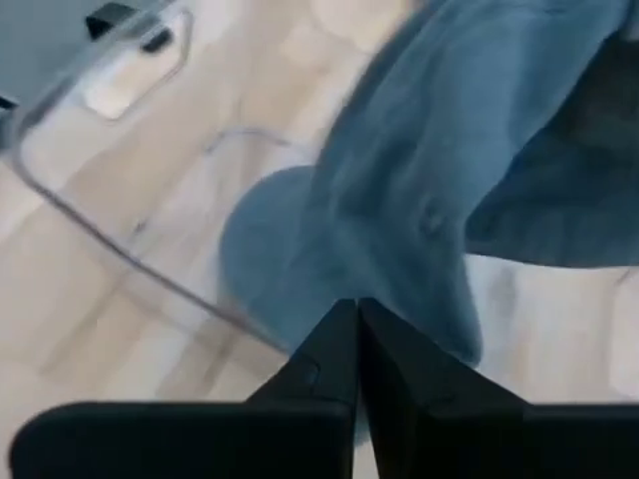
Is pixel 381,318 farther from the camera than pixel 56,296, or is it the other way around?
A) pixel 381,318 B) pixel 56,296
B
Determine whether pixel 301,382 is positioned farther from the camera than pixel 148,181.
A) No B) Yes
A
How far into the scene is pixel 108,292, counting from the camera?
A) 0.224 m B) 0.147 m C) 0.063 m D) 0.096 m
A
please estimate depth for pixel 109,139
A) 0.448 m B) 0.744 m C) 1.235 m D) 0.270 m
D
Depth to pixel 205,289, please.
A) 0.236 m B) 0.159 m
A
